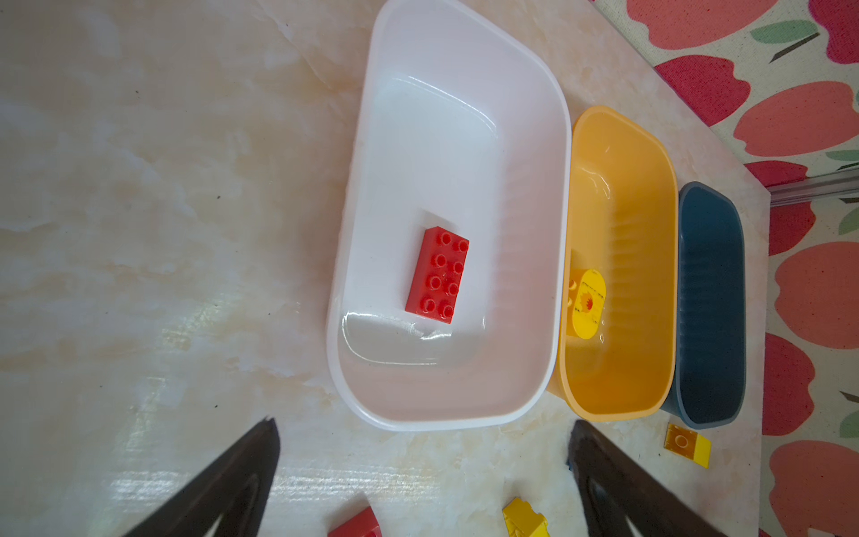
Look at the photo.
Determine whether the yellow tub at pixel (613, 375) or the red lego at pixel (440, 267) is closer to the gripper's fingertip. red lego
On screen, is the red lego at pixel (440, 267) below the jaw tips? no
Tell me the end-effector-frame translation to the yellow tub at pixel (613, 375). right 20.2 cm, then down 15.3 cm, then forward 16.9 cm
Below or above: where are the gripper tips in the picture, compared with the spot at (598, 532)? above
